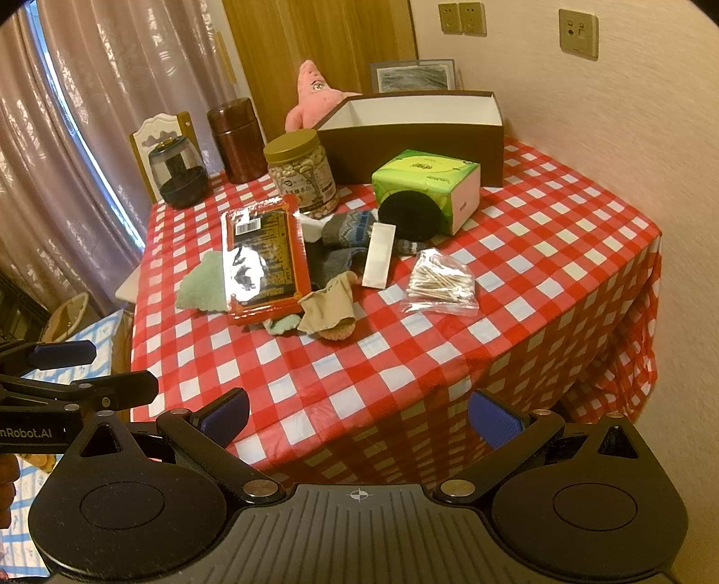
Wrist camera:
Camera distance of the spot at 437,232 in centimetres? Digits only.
46.7
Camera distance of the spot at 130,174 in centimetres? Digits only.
133.1
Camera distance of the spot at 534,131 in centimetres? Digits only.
58.7
